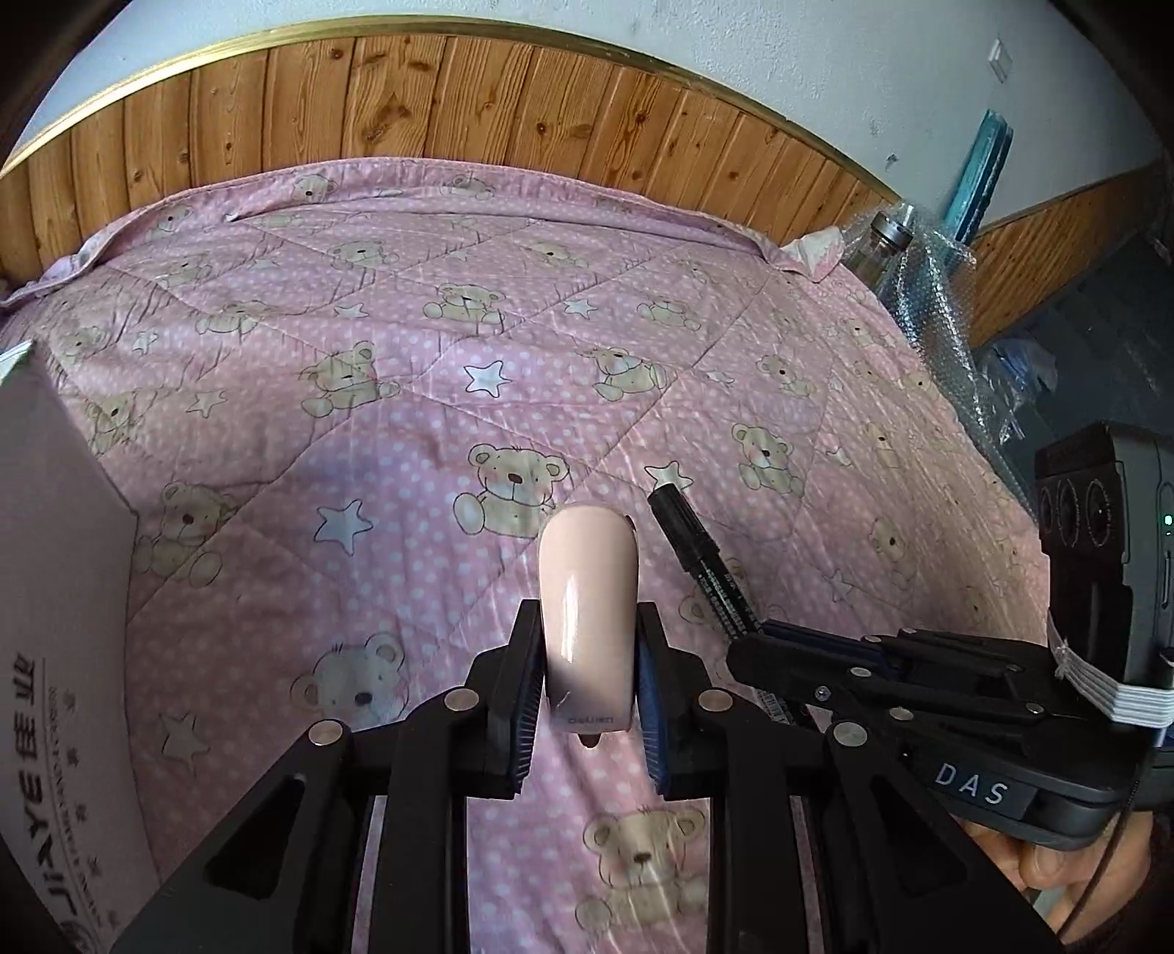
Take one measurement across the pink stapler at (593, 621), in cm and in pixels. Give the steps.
Physical size ≈ 2.2 cm
Opposite edges: (542, 621), (636, 621)
Apparent size = 636 - 542 = 94 px
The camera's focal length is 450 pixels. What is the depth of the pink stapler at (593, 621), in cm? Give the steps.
Distance from the camera = focal length · physical size / apparent size = 450 · 2.2 / 94 = 10.5 cm
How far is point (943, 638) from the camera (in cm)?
14.0
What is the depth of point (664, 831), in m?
0.15
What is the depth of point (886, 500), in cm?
31.8
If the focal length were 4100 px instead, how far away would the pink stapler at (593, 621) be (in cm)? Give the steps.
Distance from the camera = focal length · physical size / apparent size = 4100 · 2.2 / 94 = 96.0 cm
